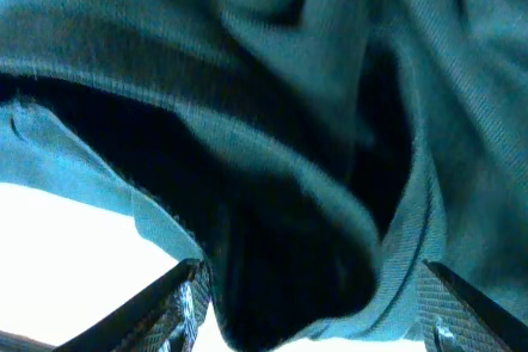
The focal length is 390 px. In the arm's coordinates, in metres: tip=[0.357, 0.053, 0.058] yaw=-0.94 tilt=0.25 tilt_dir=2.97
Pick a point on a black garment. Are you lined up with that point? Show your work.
Black garment: pixel (388, 94)
Spot straight below the gripper: (334, 175)
Gap right in the picture ≈ 0.014 m
Gap up in the picture ≈ 0.024 m
Picture right, in the arm's axes = (cos(yaw), sin(yaw)) = (cos(-0.94), sin(-0.94)) = (0.590, -0.808)
Picture up, in the arm's axes = (-sin(yaw), cos(yaw)) = (0.808, 0.590)
Move = gap right · picture right + gap up · picture up = 0.014 · (0.590, -0.808) + 0.024 · (0.808, 0.590) = (0.028, 0.003) m
Goal = tip + move = (0.357, 0.053) + (0.028, 0.003) = (0.385, 0.056) m
Distance to move = √(0.028² + 0.003²) = 0.028 m
Lined up (within 0.02 m)? 0.028 ≥ 0.02, so no
